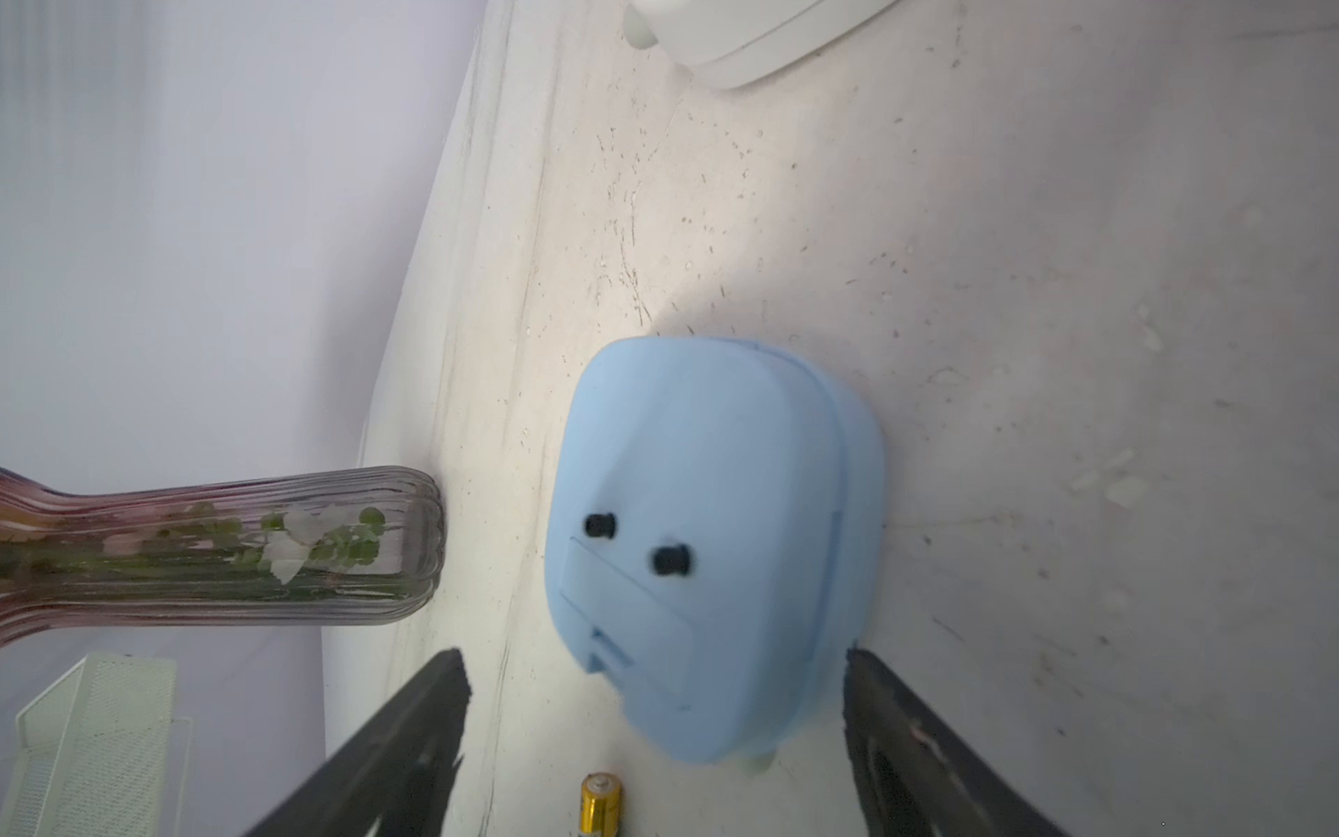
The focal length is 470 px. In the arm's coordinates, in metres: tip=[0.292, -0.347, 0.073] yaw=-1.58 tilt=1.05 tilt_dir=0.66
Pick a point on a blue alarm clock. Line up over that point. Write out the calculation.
Blue alarm clock: at (710, 542)
Where the gripper would land: (693, 670)
Offset right in the image ≈ 0.008 m
Offset up in the image ≈ 0.025 m
Image right, in the arm's axes = (cos(yaw), sin(yaw)) = (cos(-1.58), sin(-1.58)) = (-0.009, -1.000)
Image up, in the arm's axes = (-sin(yaw), cos(yaw)) = (1.000, -0.009)
Move = offset right × image right + offset up × image up = 0.008 × (-0.009, -1.000) + 0.025 × (1.000, -0.009) = (0.025, -0.008) m
New position = tip + move = (0.292, -0.347) + (0.025, -0.008) = (0.317, -0.355) m
Distance to move = √(0.025² + (-0.008)²) = 0.026 m
Lined up already (within 0.02 m)? 0.026 ≥ 0.02, so no
